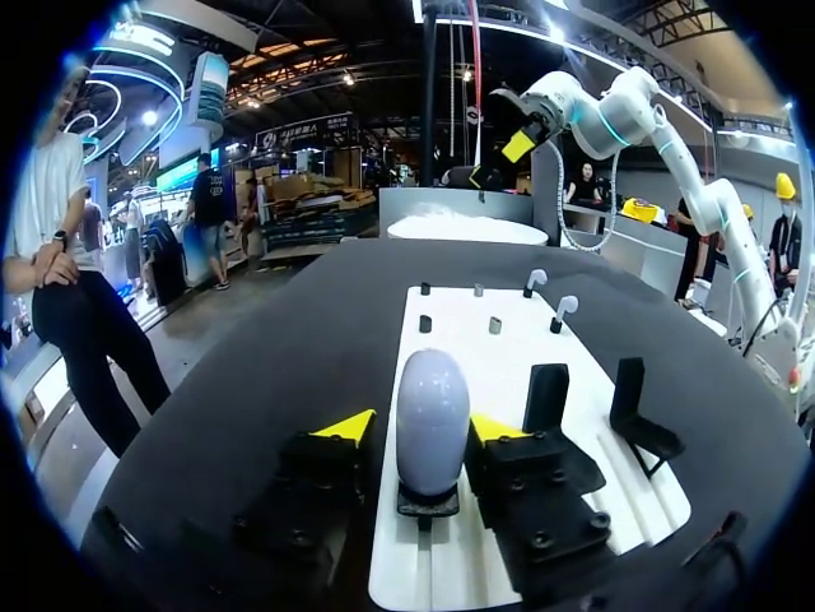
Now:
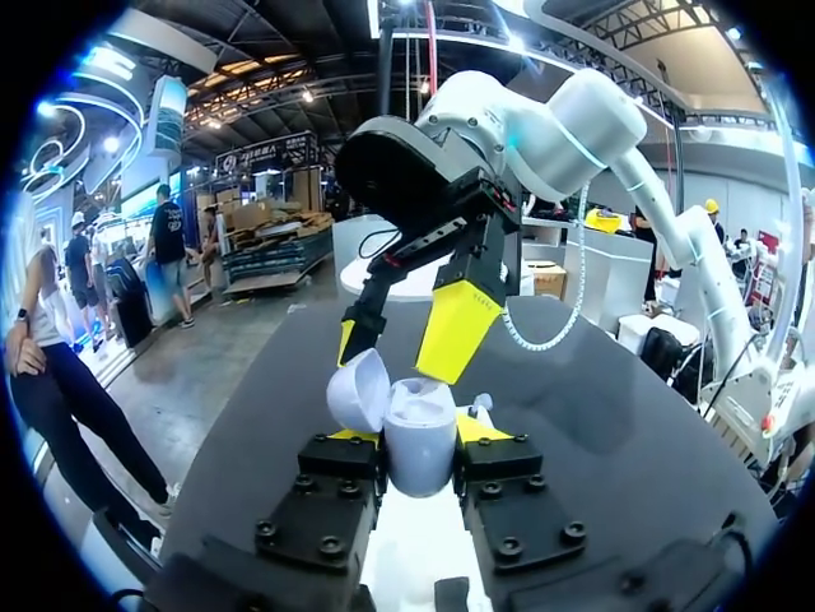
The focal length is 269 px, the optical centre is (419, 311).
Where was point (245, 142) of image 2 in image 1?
[285, 120]
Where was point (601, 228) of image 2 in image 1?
[638, 217]
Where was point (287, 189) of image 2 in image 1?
[327, 167]
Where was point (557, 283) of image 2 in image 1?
hidden
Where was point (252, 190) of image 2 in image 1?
[292, 167]
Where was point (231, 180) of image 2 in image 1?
[270, 156]
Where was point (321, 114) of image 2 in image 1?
[362, 97]
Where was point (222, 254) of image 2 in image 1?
[261, 223]
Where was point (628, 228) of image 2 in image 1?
[664, 221]
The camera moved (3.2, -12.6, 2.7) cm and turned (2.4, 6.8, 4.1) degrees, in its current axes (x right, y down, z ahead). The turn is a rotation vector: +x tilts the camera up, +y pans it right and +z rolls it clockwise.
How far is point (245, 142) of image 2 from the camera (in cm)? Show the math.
Same point in image 1: (285, 120)
Lens distortion: too large to triangulate
Estimated depth ≈ 394.9 cm
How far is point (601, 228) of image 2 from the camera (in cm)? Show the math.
Same point in image 1: (638, 217)
Lens distortion: too large to triangulate
Estimated depth ≈ 161.7 cm
